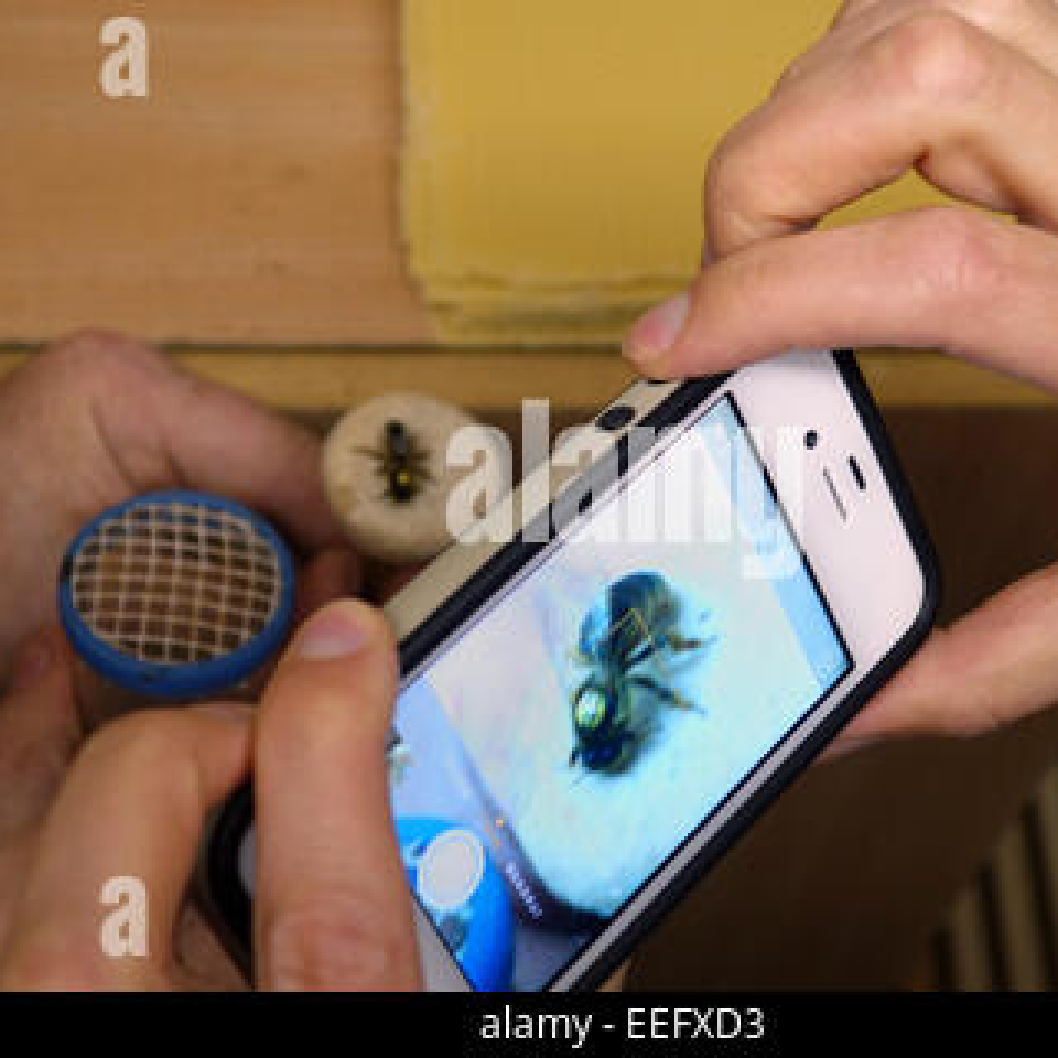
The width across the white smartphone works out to 6 cm.
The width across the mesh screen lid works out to 3 cm.
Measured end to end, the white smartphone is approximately 12 cm.
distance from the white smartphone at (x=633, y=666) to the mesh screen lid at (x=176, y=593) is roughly 7 cm
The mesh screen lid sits 29 cm from the camera.
